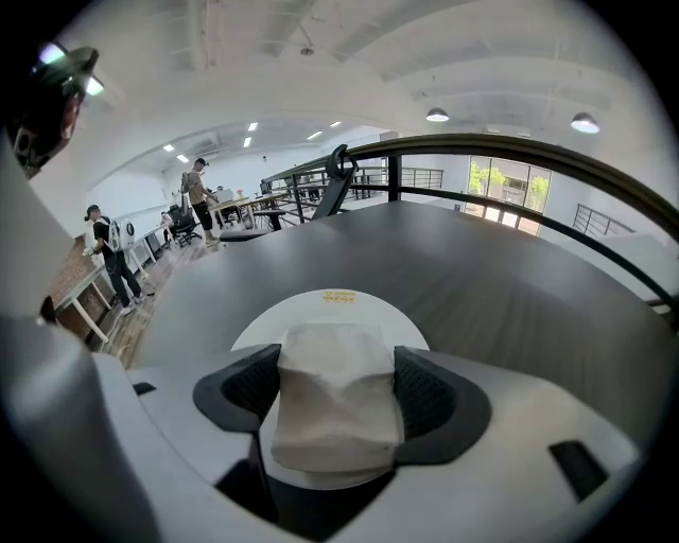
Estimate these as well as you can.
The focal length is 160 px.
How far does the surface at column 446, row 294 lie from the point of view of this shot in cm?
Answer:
16.0 centimeters
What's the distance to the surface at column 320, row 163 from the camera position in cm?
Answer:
110.6 centimeters
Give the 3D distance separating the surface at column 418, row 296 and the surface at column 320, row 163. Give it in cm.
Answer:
130.3 centimeters
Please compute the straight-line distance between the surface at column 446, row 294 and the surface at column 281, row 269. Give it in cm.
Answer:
22.2 centimeters
